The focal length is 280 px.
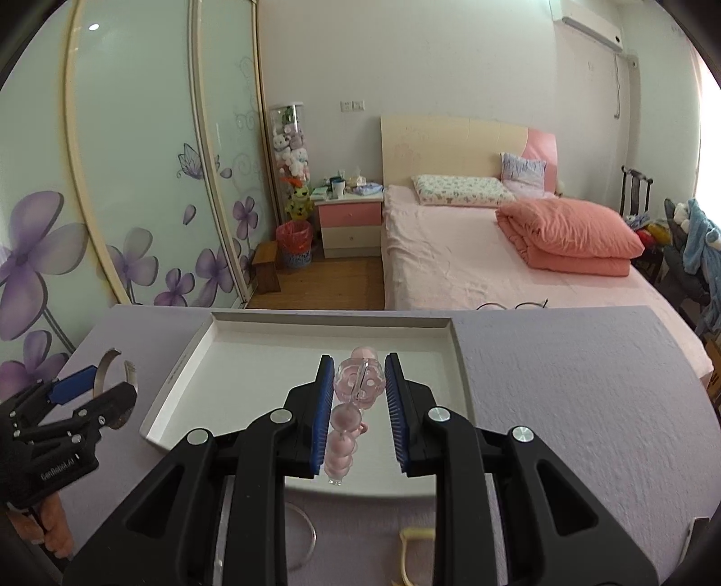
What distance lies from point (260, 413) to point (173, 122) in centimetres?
130.8

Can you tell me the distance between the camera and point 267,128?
1.774 m

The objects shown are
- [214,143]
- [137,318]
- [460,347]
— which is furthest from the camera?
[214,143]

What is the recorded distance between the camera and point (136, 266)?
78.1cm

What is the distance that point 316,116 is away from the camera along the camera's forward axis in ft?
5.783

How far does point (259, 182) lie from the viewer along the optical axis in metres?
1.826

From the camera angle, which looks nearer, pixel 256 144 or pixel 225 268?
pixel 225 268

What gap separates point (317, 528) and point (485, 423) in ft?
0.607

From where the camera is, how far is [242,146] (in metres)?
1.511

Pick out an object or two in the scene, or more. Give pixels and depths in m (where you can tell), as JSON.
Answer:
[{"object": "tray", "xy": [333, 322], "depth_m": 0.342}, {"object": "pink bead bracelet", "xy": [344, 419]}, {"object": "yellow band", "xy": [417, 535]}, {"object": "bangle", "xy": [101, 374]}]

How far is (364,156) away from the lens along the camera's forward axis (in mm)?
1928

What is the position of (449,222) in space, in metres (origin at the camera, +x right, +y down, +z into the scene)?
(0.487, -0.378, 1.414)

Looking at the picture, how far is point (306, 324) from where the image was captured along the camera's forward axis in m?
0.347

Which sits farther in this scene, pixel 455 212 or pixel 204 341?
pixel 455 212

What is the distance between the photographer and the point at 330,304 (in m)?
1.616

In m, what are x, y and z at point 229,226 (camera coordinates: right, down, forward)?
(-0.752, -0.378, 1.450)

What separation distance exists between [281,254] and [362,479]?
6.050 feet

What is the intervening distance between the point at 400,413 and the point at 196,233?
4.603 feet
